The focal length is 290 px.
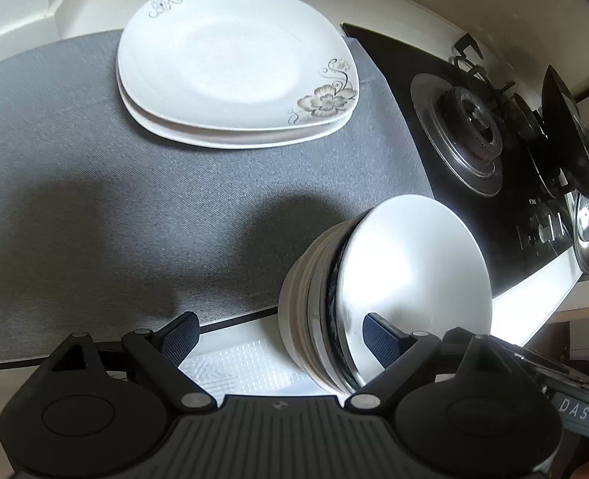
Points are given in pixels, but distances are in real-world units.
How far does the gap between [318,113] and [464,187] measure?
217mm

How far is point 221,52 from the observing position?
20.7cm

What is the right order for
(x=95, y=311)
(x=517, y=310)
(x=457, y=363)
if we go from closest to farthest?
(x=457, y=363) < (x=95, y=311) < (x=517, y=310)

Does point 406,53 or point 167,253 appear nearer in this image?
point 167,253

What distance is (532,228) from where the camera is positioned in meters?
0.372

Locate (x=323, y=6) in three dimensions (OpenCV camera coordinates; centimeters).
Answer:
(4.4, -33.4, 31.4)

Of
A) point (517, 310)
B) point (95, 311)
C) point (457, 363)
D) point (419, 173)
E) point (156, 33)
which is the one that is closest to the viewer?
point (457, 363)

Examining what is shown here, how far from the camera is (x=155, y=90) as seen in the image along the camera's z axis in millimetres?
164

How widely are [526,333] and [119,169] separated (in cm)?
52.0

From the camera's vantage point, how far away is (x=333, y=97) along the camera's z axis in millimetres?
216

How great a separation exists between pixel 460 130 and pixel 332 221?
22.6 cm

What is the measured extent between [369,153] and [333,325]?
0.624 feet

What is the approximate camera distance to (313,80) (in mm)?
226

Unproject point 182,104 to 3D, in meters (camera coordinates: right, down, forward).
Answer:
(-0.076, -0.093, 0.173)

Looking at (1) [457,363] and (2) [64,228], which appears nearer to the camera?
(1) [457,363]

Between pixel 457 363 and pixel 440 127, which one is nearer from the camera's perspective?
pixel 457 363

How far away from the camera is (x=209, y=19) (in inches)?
8.19

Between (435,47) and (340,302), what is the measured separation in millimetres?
547

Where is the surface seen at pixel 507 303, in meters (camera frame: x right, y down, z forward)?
(0.280, 0.081, 0.297)

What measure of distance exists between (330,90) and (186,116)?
0.124 metres

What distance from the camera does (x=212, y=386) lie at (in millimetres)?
162

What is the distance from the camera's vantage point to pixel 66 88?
0.165m

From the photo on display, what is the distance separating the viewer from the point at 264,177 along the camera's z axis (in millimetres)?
211
